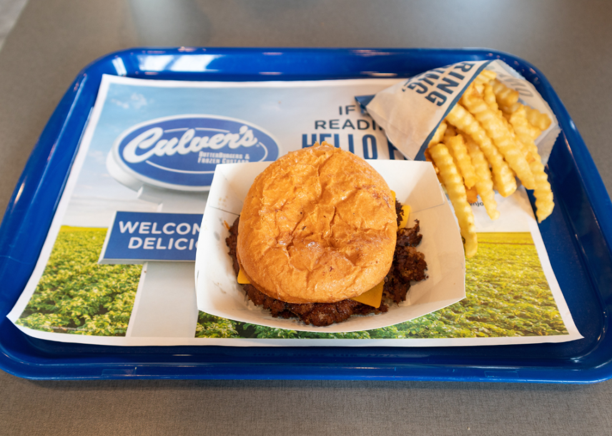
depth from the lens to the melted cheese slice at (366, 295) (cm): 23.7
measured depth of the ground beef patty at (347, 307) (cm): 23.2
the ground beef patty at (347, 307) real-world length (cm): 10.8
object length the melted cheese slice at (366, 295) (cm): 10.3
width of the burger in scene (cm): 11.0
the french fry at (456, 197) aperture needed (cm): 1.1
